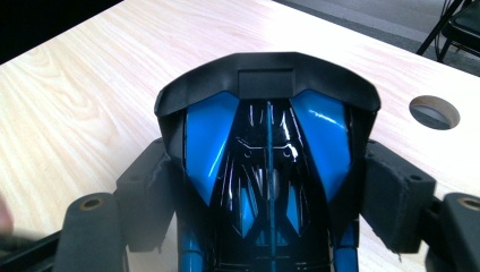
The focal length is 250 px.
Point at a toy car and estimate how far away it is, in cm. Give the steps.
Pixel: (266, 85)
Endpoints: (170, 162), (363, 162)
Apparent size = 363 - 170 = 193 px
Actual size ~ 5.9 cm
Distance = focal length * actual size / apparent size = 250 * 5.9 / 193 = 7.6 cm
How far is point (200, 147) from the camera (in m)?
0.073
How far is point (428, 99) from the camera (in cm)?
28.9
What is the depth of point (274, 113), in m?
0.072
